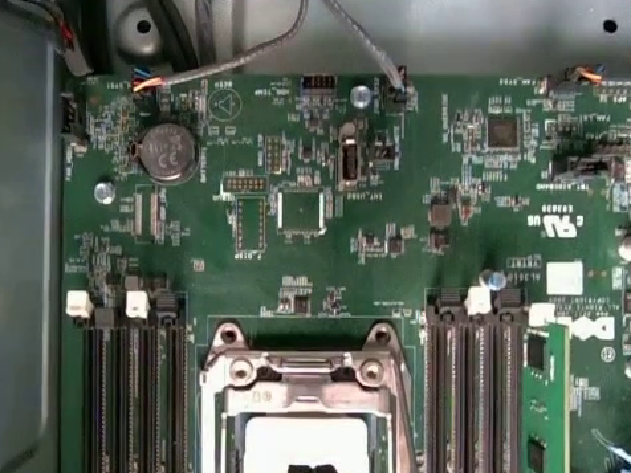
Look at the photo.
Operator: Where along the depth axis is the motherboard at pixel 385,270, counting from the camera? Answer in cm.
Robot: Roughly 19.3 cm
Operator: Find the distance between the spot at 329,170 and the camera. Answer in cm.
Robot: Roughly 19.5 cm
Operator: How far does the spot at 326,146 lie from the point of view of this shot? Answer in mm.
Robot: Roughly 196 mm
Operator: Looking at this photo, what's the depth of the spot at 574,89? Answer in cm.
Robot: Roughly 19.8 cm
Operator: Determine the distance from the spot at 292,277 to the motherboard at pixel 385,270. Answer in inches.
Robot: Roughly 1.3 in
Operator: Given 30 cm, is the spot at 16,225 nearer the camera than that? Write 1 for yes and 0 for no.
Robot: 1
